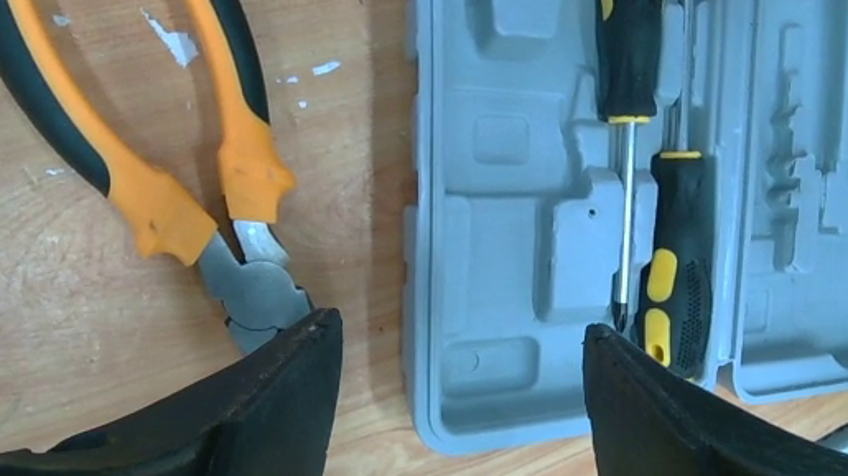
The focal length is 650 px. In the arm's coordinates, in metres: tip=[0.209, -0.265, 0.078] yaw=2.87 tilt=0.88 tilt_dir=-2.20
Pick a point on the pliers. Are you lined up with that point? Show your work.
Pliers: at (257, 289)
Going straight down, the gripper lands at: (380, 295)
Offset right in the image ≈ -0.040 m
Offset up in the image ≈ 0.005 m
Image right, in the arm's axes = (cos(yaw), sin(yaw)) = (cos(2.87), sin(2.87)) = (-0.963, 0.268)
Image up, in the arm's axes = (-sin(yaw), cos(yaw)) = (-0.268, -0.963)
Move = offset right * image right + offset up * image up = -0.040 * (-0.963, 0.268) + 0.005 * (-0.268, -0.963) = (0.037, -0.016) m
Goal = tip + move = (0.209, -0.265) + (0.037, -0.016) = (0.246, -0.281) m
Distance to move = sqrt(0.037^2 + (-0.016)^2) = 0.040 m
Lined up (within 0.02 m)? 0.040 >= 0.02, so no
